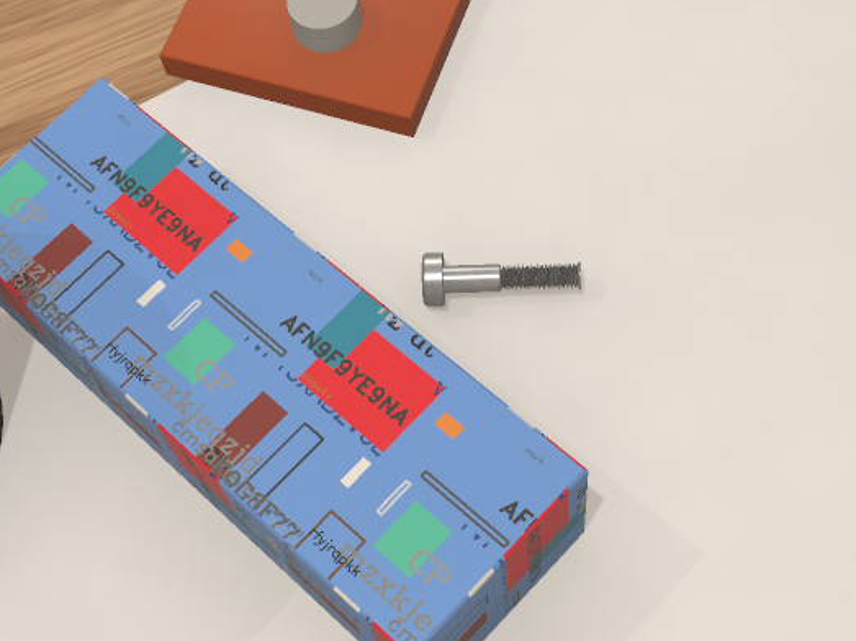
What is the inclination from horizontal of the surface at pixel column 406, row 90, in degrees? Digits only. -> 0
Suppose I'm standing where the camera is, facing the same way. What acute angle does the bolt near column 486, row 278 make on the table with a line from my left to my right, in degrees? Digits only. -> 0
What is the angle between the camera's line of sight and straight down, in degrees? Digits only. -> 26
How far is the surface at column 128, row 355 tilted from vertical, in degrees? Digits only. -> 90
